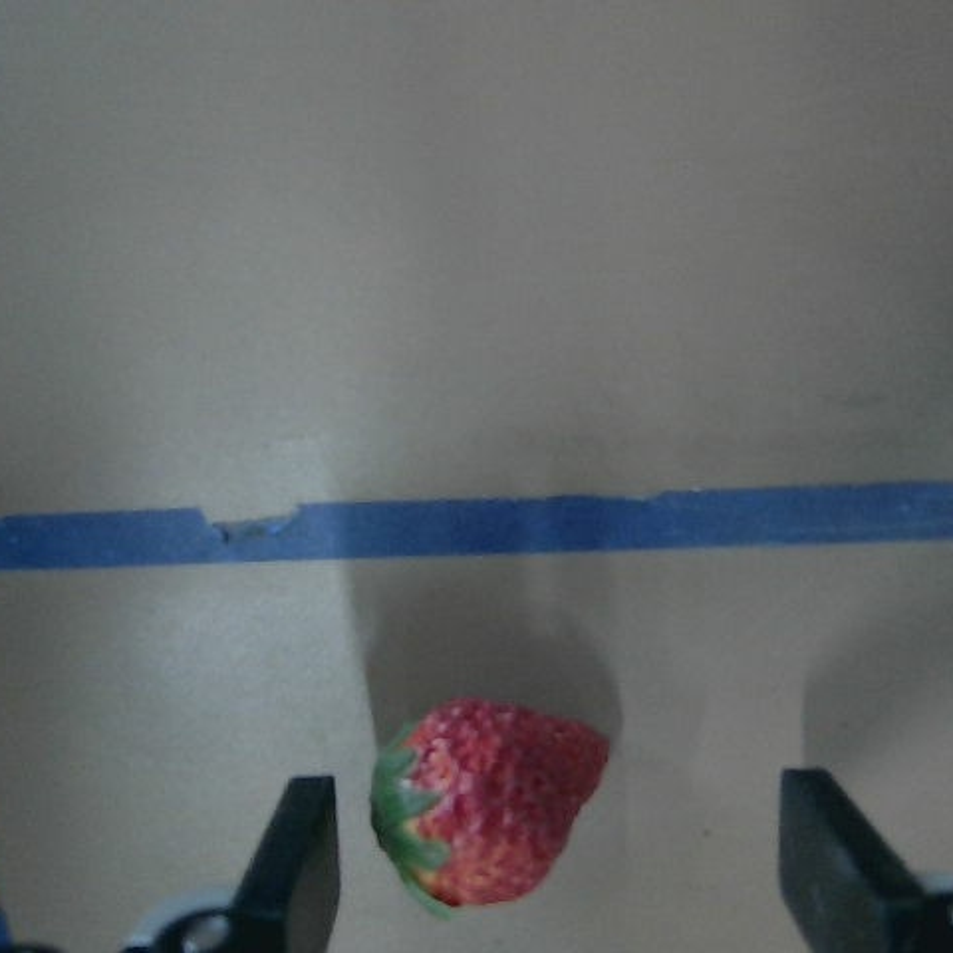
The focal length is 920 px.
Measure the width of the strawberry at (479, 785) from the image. 3.2 cm
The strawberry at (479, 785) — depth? 13.7 cm
